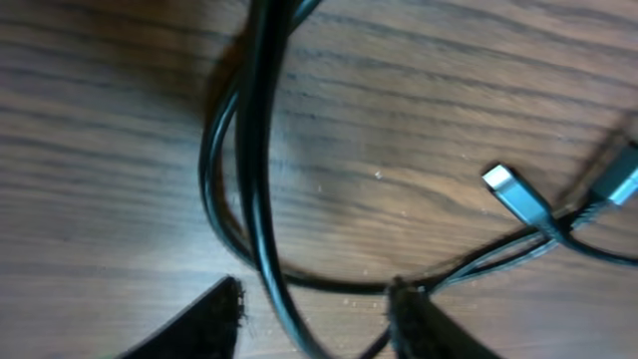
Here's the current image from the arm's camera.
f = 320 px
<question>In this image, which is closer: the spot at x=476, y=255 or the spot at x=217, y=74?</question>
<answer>spot at x=217, y=74</answer>
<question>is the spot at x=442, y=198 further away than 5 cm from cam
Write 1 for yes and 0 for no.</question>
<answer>1</answer>
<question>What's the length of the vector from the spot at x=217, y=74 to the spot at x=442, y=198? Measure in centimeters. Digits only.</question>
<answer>8.6</answer>
